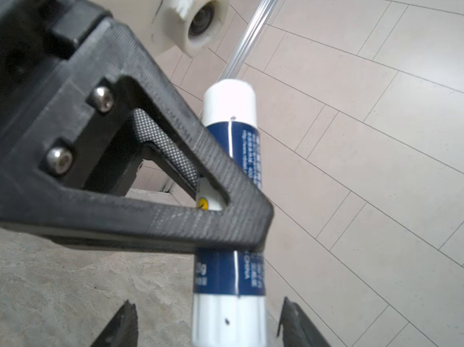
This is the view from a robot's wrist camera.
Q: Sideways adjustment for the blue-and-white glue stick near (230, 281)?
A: Right: 0.8 centimeters
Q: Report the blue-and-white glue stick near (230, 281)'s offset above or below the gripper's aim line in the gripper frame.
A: Up: 2.1 centimeters
